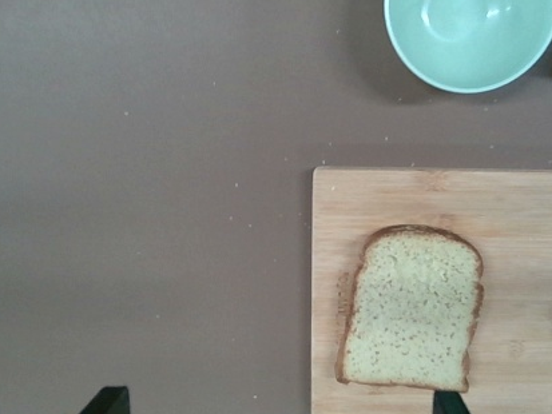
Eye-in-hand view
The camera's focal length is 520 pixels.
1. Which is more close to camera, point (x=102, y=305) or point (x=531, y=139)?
Point (x=531, y=139)
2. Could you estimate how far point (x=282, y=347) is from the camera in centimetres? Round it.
About 47 cm
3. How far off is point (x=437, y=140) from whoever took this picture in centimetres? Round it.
About 42 cm
